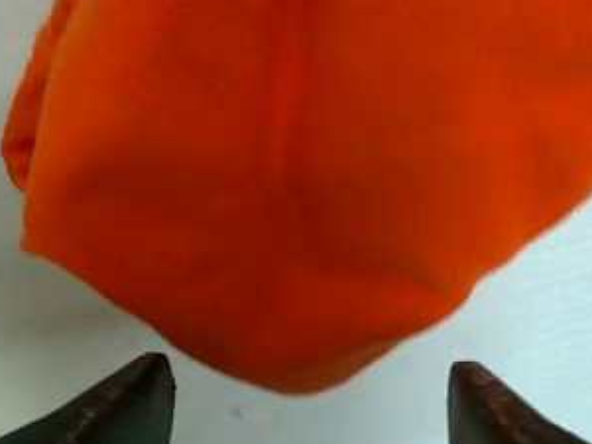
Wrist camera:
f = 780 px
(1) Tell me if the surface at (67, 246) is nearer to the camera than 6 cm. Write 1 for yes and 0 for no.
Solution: 0
